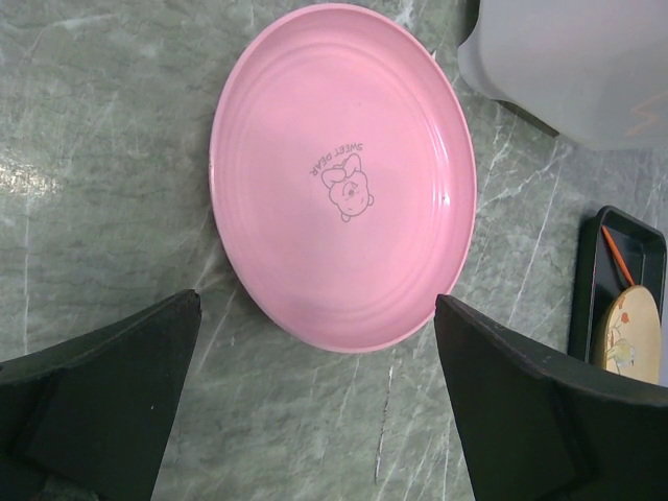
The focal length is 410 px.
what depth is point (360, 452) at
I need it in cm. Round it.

28 cm

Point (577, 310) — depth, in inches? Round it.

18 in

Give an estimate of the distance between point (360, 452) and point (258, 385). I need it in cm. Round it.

10 cm

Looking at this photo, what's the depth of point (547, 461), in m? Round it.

0.07 m

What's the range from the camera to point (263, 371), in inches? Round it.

9 in

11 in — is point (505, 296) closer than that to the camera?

No

